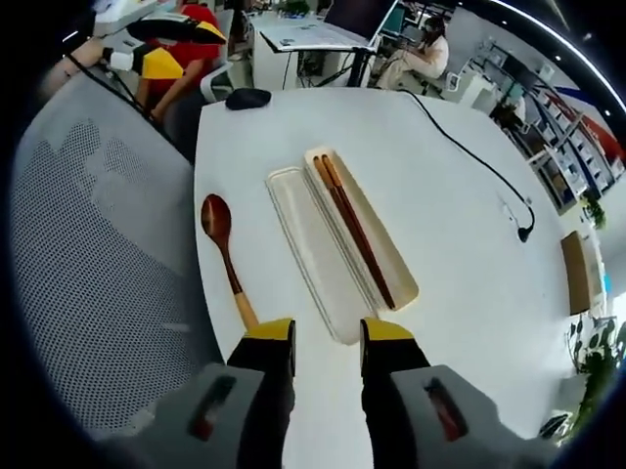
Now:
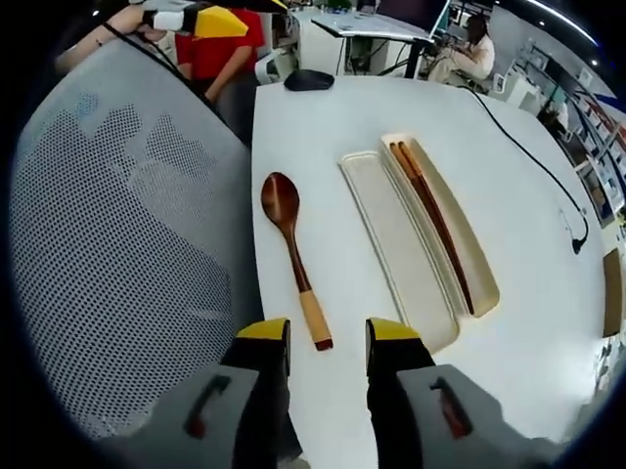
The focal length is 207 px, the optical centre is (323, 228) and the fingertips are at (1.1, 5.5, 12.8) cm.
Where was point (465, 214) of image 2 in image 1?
[379, 217]
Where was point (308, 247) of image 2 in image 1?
[240, 257]
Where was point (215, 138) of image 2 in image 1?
[163, 156]
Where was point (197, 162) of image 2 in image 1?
[149, 179]
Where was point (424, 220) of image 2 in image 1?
[340, 226]
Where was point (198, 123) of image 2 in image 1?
[147, 142]
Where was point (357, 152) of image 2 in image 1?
[283, 169]
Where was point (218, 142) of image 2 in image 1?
[166, 159]
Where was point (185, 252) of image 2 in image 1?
[142, 261]
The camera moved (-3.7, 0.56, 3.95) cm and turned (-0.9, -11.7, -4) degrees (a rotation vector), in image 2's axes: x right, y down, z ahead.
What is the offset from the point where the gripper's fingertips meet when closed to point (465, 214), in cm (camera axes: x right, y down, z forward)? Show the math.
Match in image 1: (379, 217)
Lens distortion: too large to triangulate
Depth by eye ≈ 18.7 cm
Right of the camera ≈ 15.4 cm
Down from the camera ≈ -1.6 cm
From the fingertips = (right, down, depth) - fingertips = (15.4, -1.6, 18.7) - (1.1, 5.5, 12.8) = (14.3, -7.1, 5.9) cm
Between the fingers? no
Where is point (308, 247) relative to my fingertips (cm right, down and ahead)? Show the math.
Match in image 1: (240, 257)
Lens distortion: too large to triangulate
Depth by eye ≈ 20.0 cm
Right of the camera = (x - centre x) × depth / focal length = (308 - 323) × 20.0 / 207 = -1.4 cm
Down from the camera = (y - centre y) × depth / focal length = (247 - 228) × 20.0 / 207 = 1.8 cm
From the fingertips = (right, down, depth) - fingertips = (-1.4, 1.8, 20.0) - (1.1, 5.5, 12.8) = (-2.5, -3.7, 7.2) cm
Between the fingers? no
